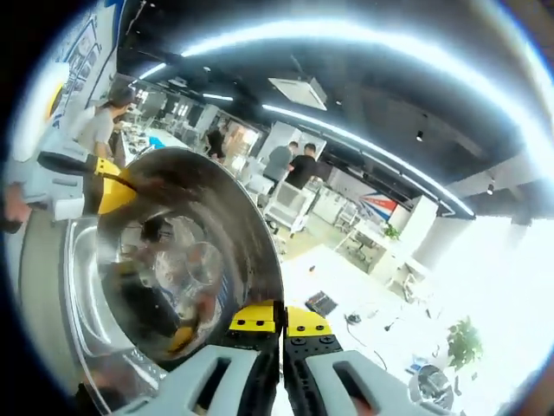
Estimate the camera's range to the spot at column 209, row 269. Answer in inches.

5.3 inches

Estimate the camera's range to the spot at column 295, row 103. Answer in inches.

152.2 inches

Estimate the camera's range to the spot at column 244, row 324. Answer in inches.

3.0 inches

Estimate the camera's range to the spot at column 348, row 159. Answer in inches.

215.4 inches

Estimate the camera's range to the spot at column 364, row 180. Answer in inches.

218.8 inches

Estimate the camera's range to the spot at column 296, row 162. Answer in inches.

115.7 inches

